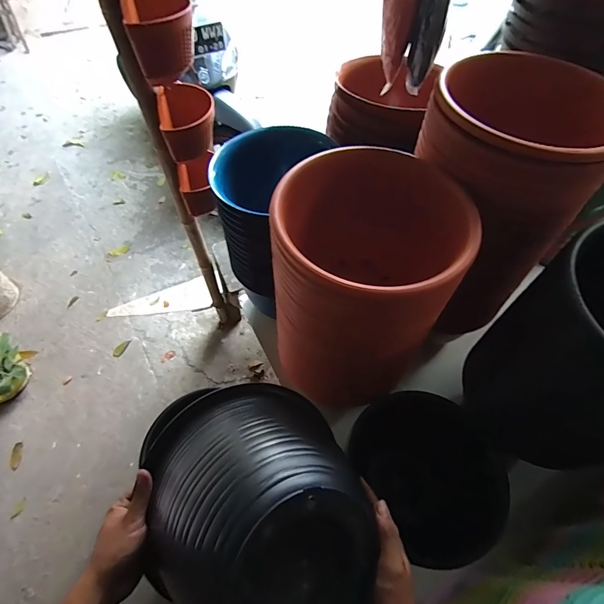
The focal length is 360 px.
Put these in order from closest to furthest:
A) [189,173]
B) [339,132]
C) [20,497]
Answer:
[339,132] < [189,173] < [20,497]

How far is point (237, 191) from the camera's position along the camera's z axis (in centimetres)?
79.3

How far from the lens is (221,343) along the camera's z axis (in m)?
1.563

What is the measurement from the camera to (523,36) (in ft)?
2.289

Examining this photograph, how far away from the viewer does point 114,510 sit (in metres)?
0.444

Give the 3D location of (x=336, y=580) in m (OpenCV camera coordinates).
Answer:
(0.035, 0.277, 0.364)

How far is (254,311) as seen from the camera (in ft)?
3.649

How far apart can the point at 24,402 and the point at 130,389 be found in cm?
39.8

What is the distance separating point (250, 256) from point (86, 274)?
1.309 metres

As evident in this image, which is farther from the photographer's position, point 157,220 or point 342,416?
point 157,220

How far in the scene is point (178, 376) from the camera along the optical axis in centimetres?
148.8

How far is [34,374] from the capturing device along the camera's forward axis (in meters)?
1.464

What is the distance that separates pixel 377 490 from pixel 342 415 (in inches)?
8.06

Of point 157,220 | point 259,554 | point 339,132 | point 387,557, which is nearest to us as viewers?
point 259,554

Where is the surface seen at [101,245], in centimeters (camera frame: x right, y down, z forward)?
(-104.7, -29.5, 188.8)

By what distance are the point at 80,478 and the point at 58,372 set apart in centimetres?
44.9

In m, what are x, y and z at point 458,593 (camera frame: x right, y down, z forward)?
(0.274, 0.509, 0.639)

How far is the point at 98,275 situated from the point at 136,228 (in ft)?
1.048

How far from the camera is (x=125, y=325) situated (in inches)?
63.39

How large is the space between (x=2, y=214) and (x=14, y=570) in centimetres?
182.2

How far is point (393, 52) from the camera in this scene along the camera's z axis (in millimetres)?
583

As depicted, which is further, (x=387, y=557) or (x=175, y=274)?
(x=175, y=274)

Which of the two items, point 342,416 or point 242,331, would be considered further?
point 242,331
